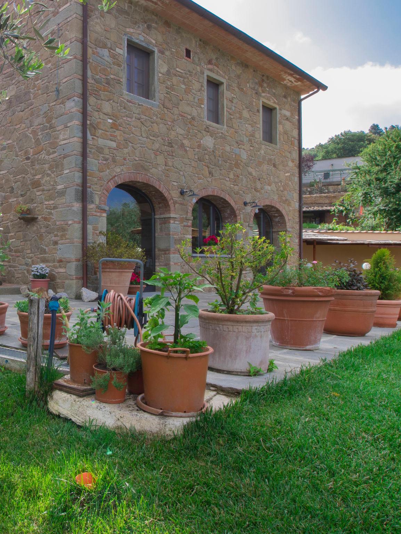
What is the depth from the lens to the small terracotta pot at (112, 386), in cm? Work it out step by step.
Edges: (98, 363), (98, 400)
Physical size across the line of sight ~ 22.2 cm
Size in pixels = 400 - 363 = 37 px
Focal length ~ 420 px
Distance = focal length * physical size / size in pixels = 420 * 22.2 / 37 = 252.0 cm
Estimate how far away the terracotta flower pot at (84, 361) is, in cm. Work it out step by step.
Edges: (82, 345), (82, 385)
Physical size across the line of sight ~ 26.3 cm
Size in pixels = 385 - 345 = 40 px
Distance = focal length * physical size / size in pixels = 420 * 26.3 / 40 = 276.1 cm
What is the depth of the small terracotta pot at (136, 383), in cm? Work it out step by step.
Edges: (137, 369), (140, 394)
Physical size across the line of sight ~ 15.9 cm
Size in pixels = sqrt((140 - 137)**2 + (394 - 369)**2) = 25 px
Distance = focal length * physical size / size in pixels = 420 * 15.9 / 25 = 267.1 cm
